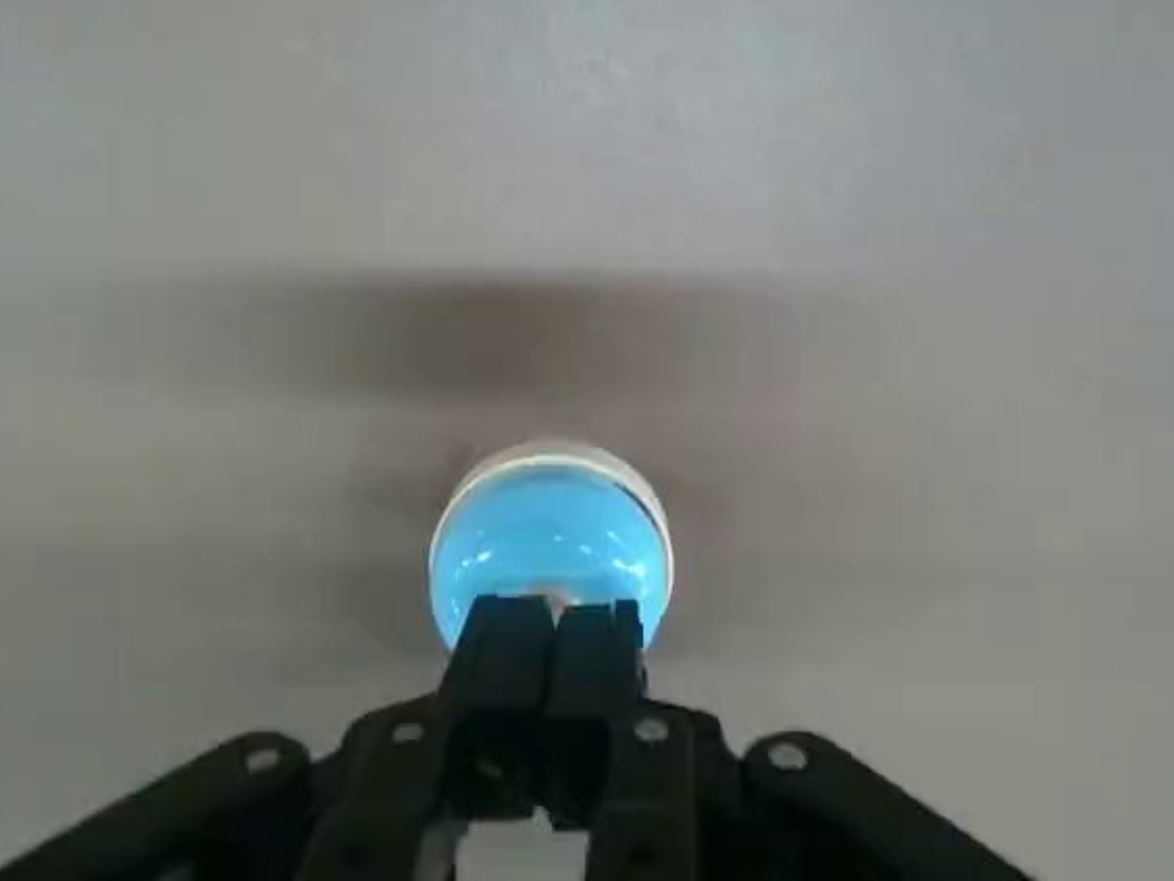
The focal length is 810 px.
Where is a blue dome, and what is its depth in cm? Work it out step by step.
Position in the image: (550, 548)
Endpoints: (429, 545), (670, 542)
Size in pixels = √((670 - 429)² + (545 - 542)²) = 241 px
Real size ≈ 5.9 cm
Depth = focal length · real size / size in pixels = 810 · 5.9 / 241 = 19.8 cm
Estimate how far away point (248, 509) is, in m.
0.210
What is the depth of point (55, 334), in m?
0.199
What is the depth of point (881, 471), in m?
0.212
